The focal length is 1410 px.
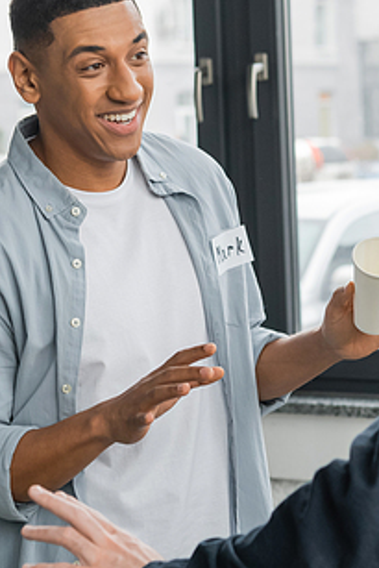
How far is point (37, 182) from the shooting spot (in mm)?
1783

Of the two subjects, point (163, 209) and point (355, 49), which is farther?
point (355, 49)

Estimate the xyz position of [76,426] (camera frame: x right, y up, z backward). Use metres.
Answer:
(-0.13, -0.16, -1.57)

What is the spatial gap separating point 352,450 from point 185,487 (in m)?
0.65

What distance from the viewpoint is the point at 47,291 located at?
174 cm

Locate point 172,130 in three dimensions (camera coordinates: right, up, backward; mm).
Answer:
(-38, 353, -3236)

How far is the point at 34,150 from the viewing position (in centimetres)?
186

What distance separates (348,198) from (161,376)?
5.58ft

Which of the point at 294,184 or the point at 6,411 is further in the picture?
the point at 294,184

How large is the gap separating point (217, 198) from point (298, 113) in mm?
1253

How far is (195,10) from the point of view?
3.15 metres

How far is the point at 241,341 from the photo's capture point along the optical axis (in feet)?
6.19

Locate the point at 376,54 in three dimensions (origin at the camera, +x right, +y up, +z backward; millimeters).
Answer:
(401, 493, -3014)

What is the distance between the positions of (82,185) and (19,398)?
0.93ft

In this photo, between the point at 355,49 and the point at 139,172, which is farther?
the point at 355,49

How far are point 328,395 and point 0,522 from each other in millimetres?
1381

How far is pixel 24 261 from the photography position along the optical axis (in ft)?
5.68

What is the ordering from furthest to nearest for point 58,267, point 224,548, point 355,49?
point 355,49 → point 58,267 → point 224,548

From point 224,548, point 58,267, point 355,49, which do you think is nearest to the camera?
point 224,548

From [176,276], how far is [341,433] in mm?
1248

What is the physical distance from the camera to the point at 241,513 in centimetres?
184

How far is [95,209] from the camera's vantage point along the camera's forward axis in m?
1.80

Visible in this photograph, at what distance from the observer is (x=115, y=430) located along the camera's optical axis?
152 centimetres
